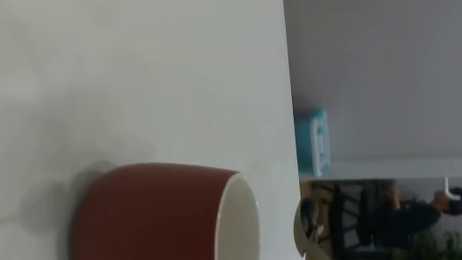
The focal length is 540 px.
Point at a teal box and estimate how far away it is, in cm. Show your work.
Pixel: (312, 142)
Edge pixels: (309, 109), (315, 177)
Size in the image = √((315 - 309)² + (177 - 109)²) = 68 px
True size ≈ 18.8 cm
Distance from the camera = focal length × true size / size in the image = 540 × 18.8 / 68 = 149.3 cm
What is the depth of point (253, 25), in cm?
62.1
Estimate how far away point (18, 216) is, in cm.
26.5
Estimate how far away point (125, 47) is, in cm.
36.0
